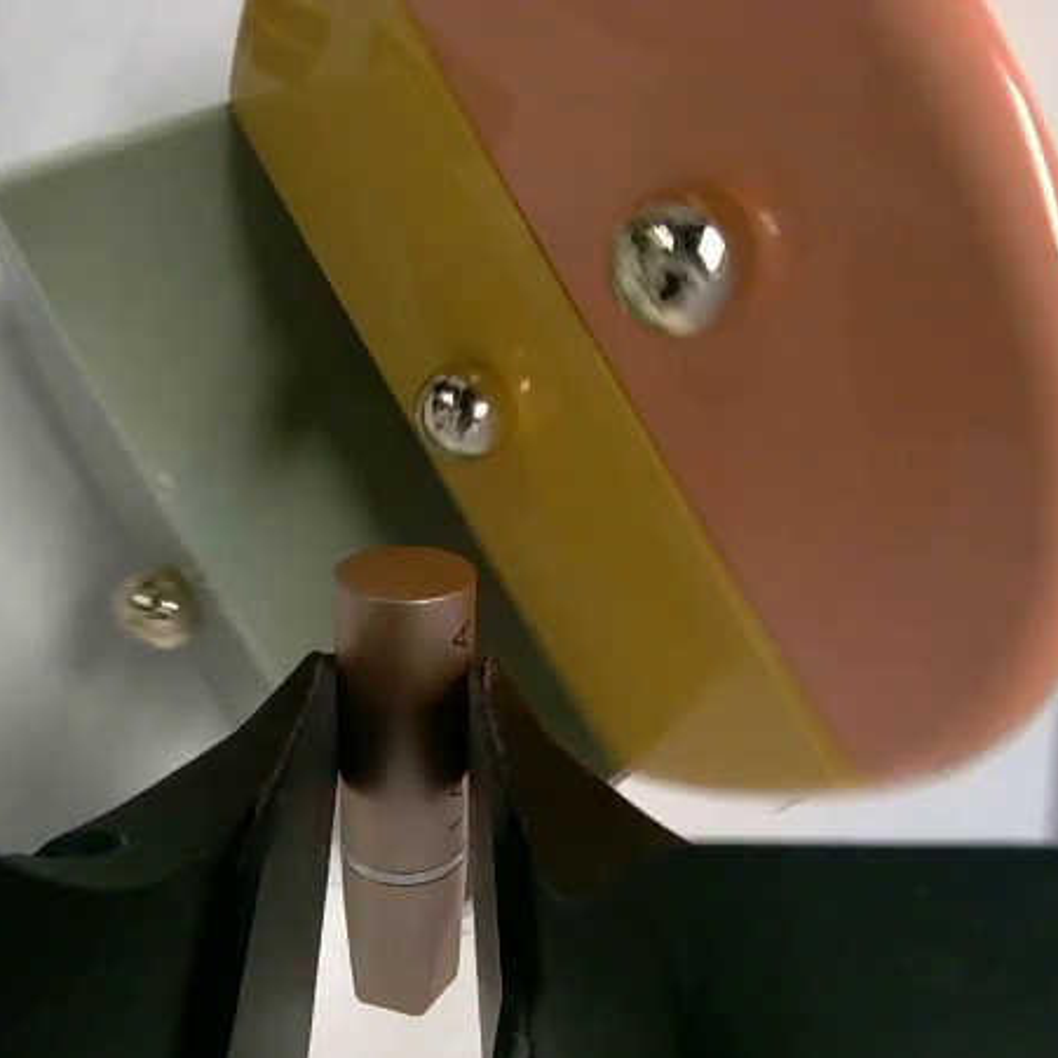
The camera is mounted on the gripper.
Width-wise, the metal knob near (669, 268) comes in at 0.7in.
